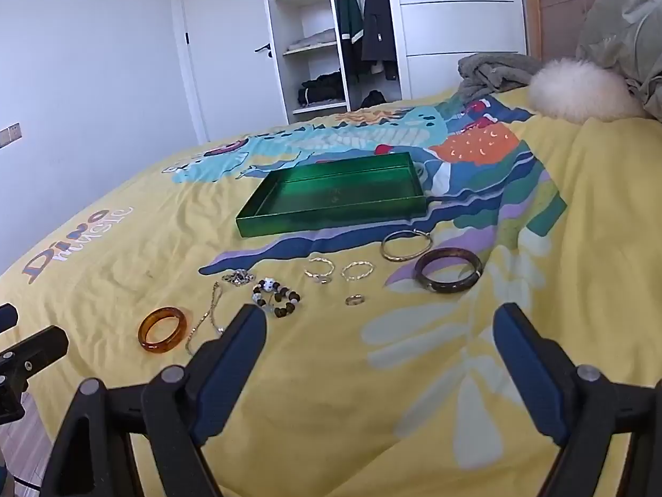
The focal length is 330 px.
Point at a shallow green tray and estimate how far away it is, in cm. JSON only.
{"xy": [379, 187], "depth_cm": 60.8}
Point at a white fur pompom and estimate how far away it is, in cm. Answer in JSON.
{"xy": [575, 91], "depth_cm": 47.4}
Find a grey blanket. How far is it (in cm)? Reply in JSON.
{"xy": [495, 71], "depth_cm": 88.8}
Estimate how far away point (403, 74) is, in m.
1.686
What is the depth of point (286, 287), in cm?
38.3
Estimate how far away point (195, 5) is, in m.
2.001
